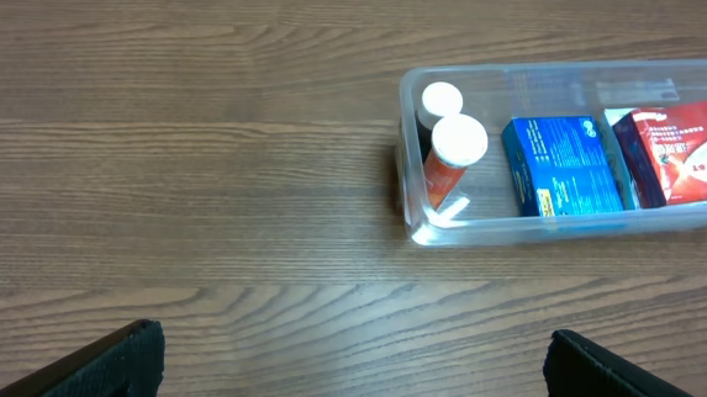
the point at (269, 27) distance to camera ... 44.3 centimetres
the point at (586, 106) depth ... 37.7 centimetres
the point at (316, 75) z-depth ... 42.4 centimetres
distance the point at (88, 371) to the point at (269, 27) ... 43.5 centimetres
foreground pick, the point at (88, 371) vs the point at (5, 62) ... The point at (88, 371)
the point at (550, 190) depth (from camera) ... 35.4 centimetres
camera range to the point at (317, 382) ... 31.9 centimetres
